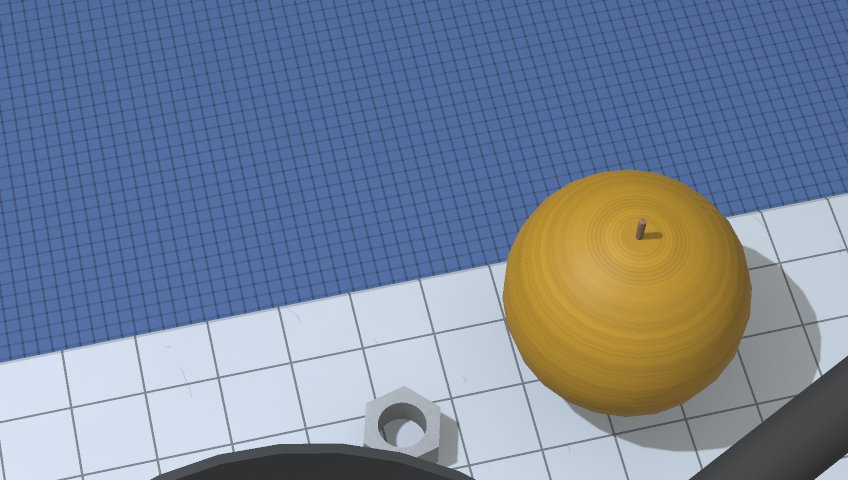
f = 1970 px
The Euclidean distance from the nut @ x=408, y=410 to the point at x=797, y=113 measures 41.3 inches.
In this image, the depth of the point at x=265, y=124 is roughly 65.0 inches.
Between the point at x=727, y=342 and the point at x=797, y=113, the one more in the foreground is the point at x=727, y=342.
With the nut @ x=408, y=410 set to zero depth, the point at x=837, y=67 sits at 39.7 inches.
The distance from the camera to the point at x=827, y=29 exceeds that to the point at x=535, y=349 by 41.6 inches.
